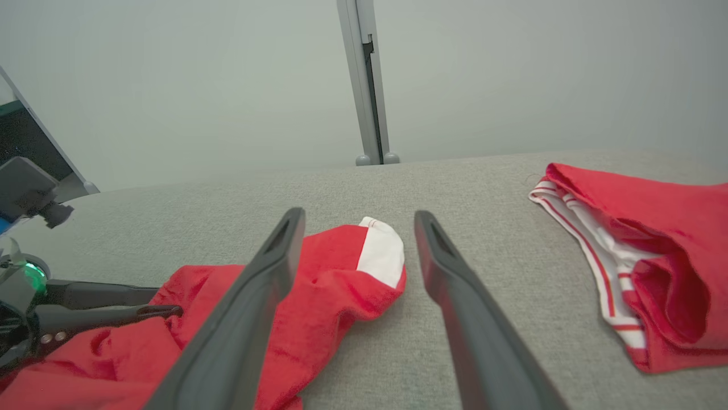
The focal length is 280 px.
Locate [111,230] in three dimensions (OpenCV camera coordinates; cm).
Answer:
(-33.3, 4.1, 36.3)

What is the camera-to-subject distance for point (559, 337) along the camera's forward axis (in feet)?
0.54

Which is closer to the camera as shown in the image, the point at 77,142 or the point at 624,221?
the point at 624,221

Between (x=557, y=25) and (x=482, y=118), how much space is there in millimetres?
203

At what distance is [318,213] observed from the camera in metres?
0.31

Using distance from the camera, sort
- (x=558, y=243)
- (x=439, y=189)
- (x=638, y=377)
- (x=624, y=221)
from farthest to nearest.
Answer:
(x=439, y=189) > (x=558, y=243) > (x=624, y=221) > (x=638, y=377)

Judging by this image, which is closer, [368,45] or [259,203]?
[259,203]

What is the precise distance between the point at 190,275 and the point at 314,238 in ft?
0.31

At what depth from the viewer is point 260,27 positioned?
577 mm

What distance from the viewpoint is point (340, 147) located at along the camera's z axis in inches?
27.89

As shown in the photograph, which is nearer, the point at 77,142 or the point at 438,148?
the point at 438,148

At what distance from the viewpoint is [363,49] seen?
23.04 inches

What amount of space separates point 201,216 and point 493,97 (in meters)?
0.58

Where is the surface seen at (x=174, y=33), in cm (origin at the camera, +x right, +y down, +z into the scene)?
(-41.6, -36.9, 60.9)

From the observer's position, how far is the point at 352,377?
0.542 feet

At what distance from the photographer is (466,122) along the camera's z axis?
2.047 feet

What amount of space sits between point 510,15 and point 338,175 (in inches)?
17.35

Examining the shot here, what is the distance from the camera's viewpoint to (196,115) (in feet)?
2.36

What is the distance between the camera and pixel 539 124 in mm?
600

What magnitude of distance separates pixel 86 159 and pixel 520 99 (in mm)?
1270

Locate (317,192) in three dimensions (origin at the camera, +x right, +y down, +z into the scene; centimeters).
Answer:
(-5.6, -1.0, 35.7)

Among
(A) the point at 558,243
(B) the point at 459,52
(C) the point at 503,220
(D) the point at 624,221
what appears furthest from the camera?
(B) the point at 459,52

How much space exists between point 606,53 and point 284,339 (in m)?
0.71
